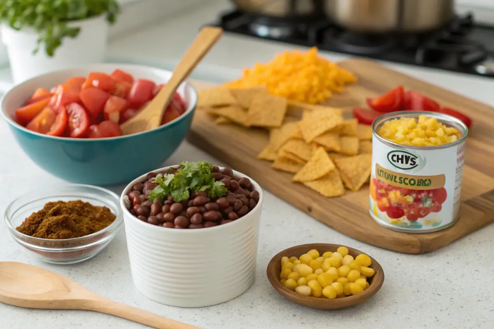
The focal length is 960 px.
breadth of the canned food tin at (416, 179): 0.08m
breadth of the white ceramic planter at (193, 258): 0.11m
the white ceramic planter at (193, 258)–the canned food tin at (416, 179) distance: 0.20m
physical length of the small glass bowl at (64, 245): 0.10m
length estimate for the small wooden bowl at (322, 300): 0.09m
